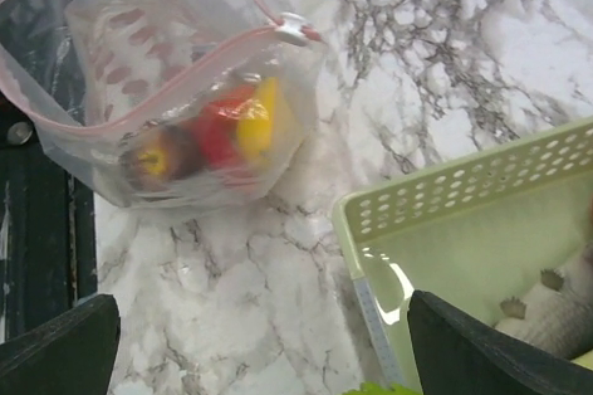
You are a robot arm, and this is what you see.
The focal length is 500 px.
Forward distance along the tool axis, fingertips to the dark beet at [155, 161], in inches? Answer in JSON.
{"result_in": 4.6}
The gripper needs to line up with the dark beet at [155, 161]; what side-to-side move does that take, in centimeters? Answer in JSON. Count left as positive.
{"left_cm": 6.0}
